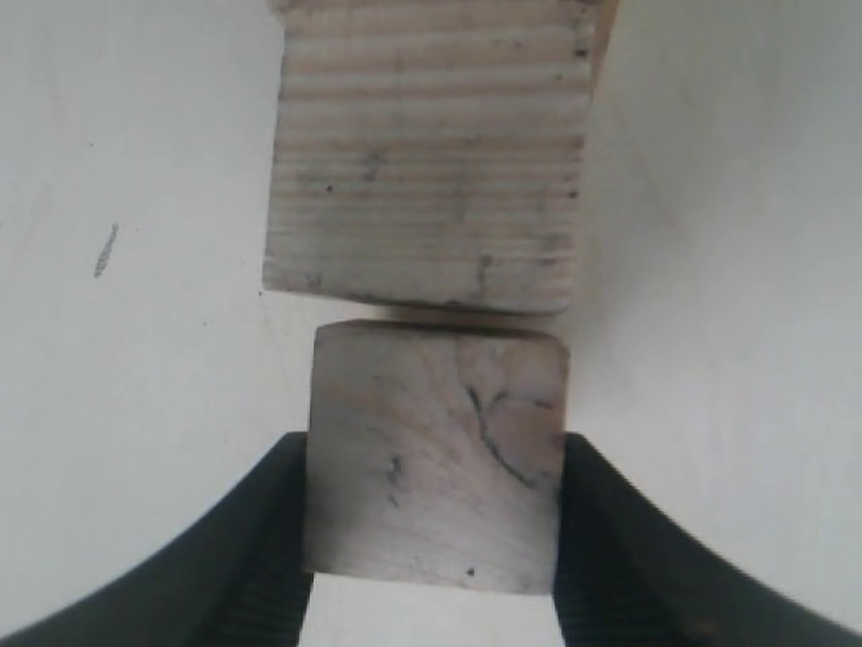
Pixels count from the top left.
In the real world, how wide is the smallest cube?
37 millimetres
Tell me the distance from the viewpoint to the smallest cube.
95 millimetres
